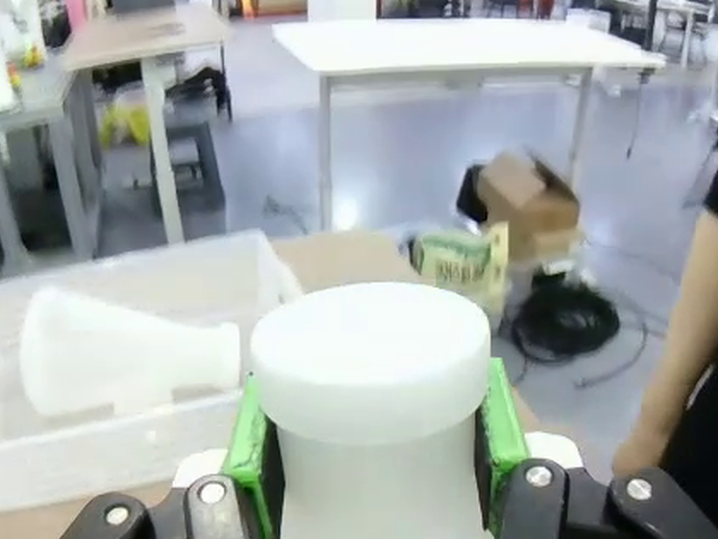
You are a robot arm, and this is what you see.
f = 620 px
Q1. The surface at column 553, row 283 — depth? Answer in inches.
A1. 84.3 in.

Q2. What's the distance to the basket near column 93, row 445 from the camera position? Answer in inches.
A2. 14.6 in.

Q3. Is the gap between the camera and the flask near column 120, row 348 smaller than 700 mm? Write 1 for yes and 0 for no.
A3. 1

